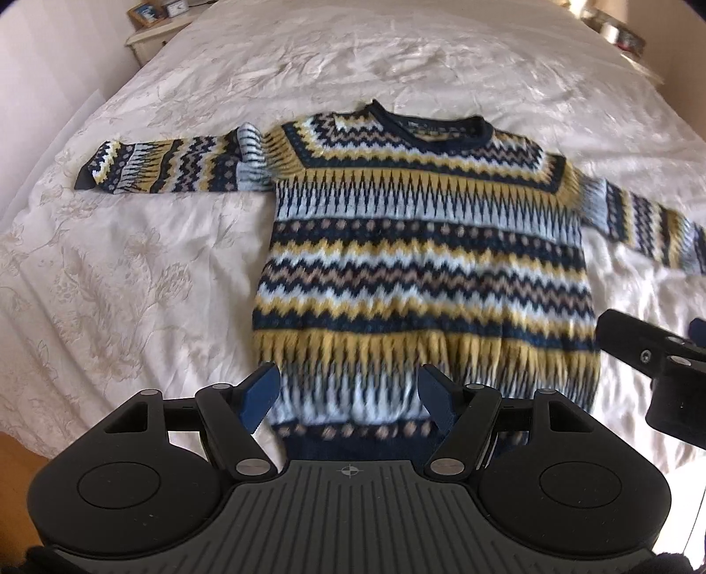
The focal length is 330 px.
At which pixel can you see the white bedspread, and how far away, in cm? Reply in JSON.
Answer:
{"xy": [132, 287], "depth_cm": 31.7}

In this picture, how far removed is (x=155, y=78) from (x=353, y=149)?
55.3 cm

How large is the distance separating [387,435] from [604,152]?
0.583 meters

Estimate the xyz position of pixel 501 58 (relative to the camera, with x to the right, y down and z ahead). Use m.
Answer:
(0.354, -0.551, 0.554)

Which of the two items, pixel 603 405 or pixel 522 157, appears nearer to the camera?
pixel 603 405

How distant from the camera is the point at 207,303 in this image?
315 millimetres

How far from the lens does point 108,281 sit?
314 mm

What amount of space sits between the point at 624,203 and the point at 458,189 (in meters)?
0.291

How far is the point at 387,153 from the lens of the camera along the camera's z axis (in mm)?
394

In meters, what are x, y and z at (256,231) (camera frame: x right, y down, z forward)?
(-0.104, -0.071, 0.354)

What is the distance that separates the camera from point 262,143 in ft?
1.344

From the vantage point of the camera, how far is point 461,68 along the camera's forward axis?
0.510m

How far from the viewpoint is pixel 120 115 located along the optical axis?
46.2 cm

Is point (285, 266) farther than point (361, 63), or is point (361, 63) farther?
point (361, 63)

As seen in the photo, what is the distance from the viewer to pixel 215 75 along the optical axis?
51.8 centimetres

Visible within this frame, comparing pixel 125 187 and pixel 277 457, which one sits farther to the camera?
pixel 125 187

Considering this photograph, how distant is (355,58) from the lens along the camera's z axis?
52.4 cm

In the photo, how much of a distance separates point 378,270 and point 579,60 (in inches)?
38.55

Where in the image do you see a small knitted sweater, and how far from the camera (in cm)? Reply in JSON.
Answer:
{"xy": [423, 264], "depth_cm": 32.5}
